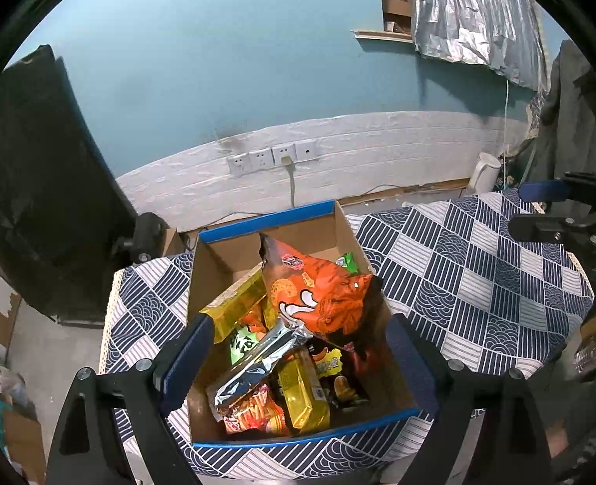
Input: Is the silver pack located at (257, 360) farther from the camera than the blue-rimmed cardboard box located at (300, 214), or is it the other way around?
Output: the blue-rimmed cardboard box
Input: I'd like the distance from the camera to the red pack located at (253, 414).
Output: 21.5 centimetres
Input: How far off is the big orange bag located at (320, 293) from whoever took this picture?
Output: 24.2 centimetres
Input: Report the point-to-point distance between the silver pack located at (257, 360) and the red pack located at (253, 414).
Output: 7.1 centimetres
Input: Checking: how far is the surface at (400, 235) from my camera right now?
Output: 42.8 centimetres
